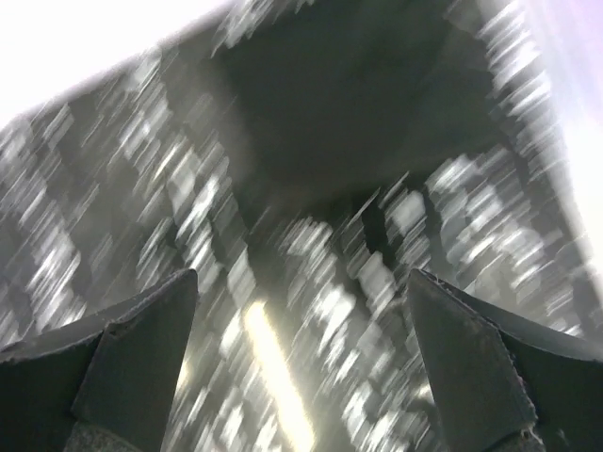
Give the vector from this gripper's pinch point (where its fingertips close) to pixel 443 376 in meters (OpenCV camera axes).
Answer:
(0.045, 0.026, -0.035)

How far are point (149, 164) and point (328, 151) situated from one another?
0.705 feet

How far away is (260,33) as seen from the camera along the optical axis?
0.403 metres

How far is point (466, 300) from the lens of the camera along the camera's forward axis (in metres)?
0.108

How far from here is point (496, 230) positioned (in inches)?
14.37

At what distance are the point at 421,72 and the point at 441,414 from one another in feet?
1.131

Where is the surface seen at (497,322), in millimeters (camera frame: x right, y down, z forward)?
(47, 23, 90)

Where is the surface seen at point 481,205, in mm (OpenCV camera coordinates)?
(176, -24, 366)

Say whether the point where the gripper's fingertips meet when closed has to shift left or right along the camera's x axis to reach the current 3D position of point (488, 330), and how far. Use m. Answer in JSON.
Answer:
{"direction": "right", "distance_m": 0.045}

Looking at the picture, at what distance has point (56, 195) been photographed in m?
0.466

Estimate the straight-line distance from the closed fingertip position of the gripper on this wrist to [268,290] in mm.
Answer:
274

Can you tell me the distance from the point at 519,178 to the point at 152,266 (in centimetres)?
41.5

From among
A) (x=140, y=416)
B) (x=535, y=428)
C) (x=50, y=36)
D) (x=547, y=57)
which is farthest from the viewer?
(x=50, y=36)

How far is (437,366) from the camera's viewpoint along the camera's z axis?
0.119 metres

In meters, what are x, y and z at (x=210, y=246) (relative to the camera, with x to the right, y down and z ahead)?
(-0.110, 0.019, 0.427)

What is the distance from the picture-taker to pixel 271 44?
401 mm

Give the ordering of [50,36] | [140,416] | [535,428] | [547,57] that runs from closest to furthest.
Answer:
[535,428] < [140,416] < [547,57] < [50,36]

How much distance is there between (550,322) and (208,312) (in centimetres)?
36.2

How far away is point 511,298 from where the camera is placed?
36.5 centimetres

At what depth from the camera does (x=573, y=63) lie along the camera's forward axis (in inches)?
13.56

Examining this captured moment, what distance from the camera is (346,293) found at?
398 mm

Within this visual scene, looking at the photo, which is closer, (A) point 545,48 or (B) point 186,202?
(A) point 545,48

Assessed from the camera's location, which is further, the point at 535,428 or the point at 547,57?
the point at 547,57

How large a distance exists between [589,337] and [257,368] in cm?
34.2

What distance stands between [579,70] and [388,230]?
9.15 inches

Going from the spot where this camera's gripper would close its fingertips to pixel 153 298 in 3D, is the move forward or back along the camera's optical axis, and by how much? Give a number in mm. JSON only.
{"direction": "back", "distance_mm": 39}
